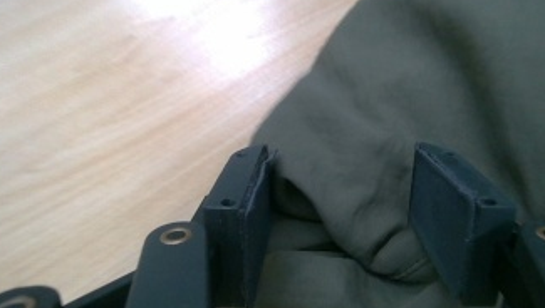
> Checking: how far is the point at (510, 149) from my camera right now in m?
The depth of the point at (510, 149) is 0.097 m.
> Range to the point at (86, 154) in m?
From the viewpoint of this photo, the point at (86, 154) is 0.161 m away.
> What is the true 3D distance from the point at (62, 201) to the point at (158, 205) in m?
The real-world distance between the point at (62, 201) and the point at (158, 205) is approximately 0.038 m.
